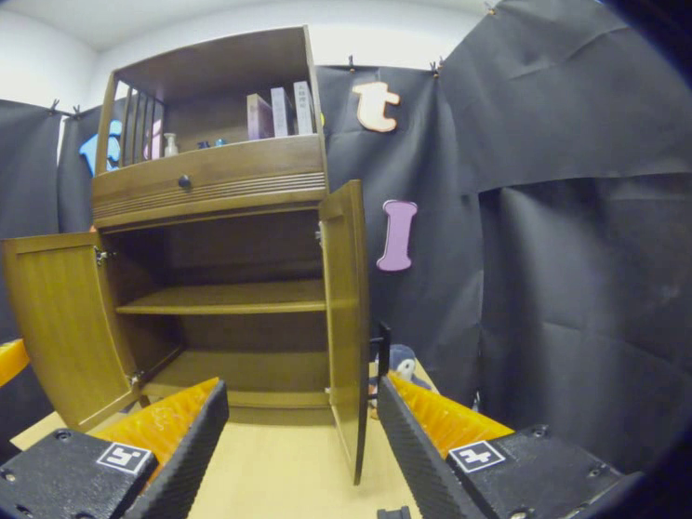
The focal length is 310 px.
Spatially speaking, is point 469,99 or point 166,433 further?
point 469,99

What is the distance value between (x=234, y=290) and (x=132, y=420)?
0.713 m

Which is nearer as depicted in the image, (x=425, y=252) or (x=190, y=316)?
(x=190, y=316)

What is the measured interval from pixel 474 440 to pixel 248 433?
2.405ft

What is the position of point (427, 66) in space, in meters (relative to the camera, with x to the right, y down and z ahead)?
(0.440, -1.045, 1.102)

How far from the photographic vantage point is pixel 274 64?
0.732 meters

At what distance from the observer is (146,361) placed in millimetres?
681

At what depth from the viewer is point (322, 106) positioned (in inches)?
42.30

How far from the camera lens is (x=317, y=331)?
986 millimetres

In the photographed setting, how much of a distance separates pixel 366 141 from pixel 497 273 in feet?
2.498

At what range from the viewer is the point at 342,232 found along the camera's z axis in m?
0.350

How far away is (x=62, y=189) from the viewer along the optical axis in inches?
31.83

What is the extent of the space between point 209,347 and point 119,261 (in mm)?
514

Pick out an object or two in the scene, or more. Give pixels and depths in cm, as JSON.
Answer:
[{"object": "cabinet", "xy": [210, 181], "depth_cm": 54.0}, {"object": "small plush toy", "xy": [403, 362], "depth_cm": 65.2}]

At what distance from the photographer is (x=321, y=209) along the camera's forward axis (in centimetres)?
53.2

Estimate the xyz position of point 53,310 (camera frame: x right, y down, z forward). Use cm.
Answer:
(-58.5, 11.5, 36.8)

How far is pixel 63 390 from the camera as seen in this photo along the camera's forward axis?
0.343m

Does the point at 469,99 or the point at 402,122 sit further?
the point at 402,122
